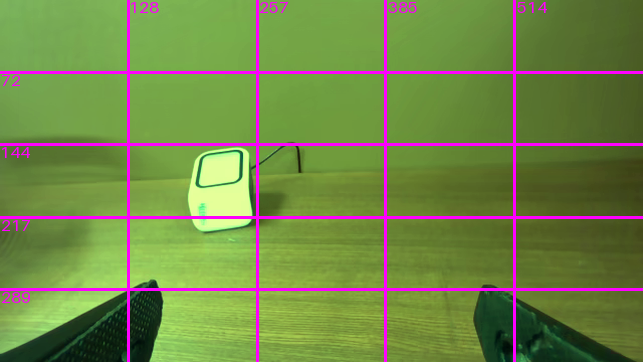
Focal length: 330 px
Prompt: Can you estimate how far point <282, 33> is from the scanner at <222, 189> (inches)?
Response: 10.9 inches.

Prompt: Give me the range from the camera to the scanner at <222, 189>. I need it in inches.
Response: 18.7 inches.

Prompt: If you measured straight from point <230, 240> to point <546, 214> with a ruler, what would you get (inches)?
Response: 17.2 inches.

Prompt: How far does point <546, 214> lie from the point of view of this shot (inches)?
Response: 17.3 inches.

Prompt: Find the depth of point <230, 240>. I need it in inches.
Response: 18.2 inches.

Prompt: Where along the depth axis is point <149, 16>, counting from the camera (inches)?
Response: 21.8 inches.

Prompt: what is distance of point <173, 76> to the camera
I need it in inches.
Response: 23.5 inches.

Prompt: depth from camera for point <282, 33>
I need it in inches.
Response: 21.2 inches.

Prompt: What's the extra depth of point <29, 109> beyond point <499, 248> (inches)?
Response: 11.1 inches.

